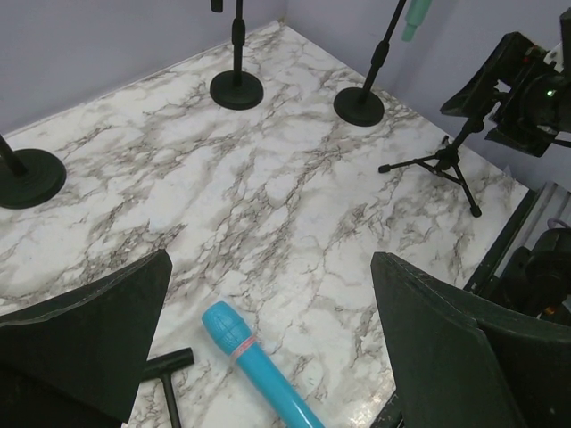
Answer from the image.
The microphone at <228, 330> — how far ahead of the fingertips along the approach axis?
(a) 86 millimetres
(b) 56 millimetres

a

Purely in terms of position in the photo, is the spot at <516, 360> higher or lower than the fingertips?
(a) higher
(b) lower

b

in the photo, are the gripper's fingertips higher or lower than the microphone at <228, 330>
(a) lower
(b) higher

b

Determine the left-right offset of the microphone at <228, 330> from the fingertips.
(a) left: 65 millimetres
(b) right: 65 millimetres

a

